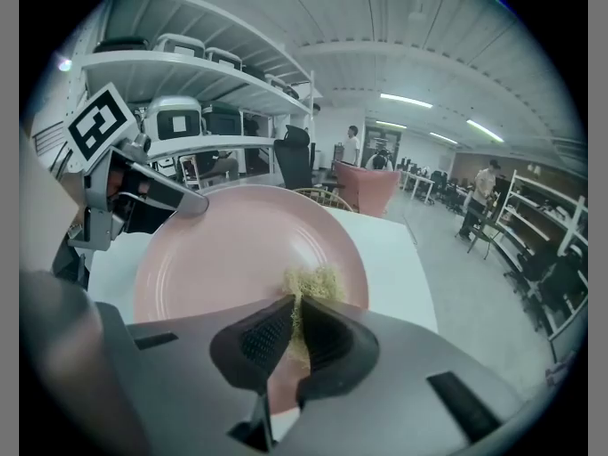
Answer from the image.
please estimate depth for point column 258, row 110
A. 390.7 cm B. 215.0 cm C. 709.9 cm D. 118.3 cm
D. 118.3 cm
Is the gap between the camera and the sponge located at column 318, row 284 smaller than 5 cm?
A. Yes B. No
B. No
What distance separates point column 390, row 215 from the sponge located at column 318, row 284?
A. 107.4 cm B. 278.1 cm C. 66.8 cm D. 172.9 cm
B. 278.1 cm
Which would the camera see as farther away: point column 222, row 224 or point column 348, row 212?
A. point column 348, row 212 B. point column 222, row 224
A. point column 348, row 212
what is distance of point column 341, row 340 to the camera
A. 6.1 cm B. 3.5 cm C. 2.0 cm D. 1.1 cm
A. 6.1 cm
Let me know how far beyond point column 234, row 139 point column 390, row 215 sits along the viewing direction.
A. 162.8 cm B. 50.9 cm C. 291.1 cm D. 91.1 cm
A. 162.8 cm
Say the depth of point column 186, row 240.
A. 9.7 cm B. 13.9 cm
B. 13.9 cm
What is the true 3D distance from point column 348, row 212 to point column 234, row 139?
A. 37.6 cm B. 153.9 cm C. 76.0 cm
C. 76.0 cm
